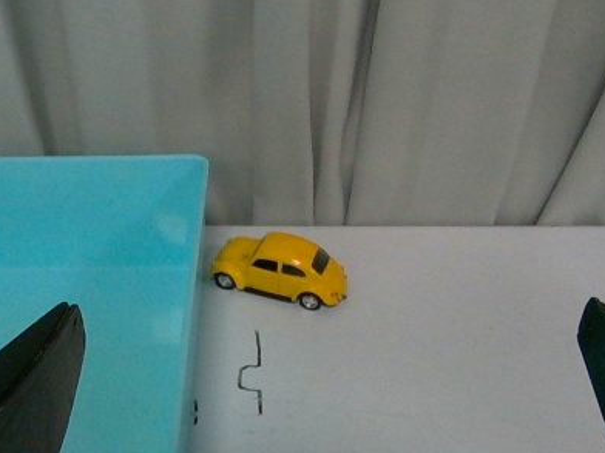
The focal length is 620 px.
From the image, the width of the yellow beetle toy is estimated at 48 millimeters.
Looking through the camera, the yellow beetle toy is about 461 millimeters away.
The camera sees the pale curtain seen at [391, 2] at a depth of 432 millimeters.
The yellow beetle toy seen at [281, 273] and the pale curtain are 211 millimeters apart.
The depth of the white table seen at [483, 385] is 413 millimeters.
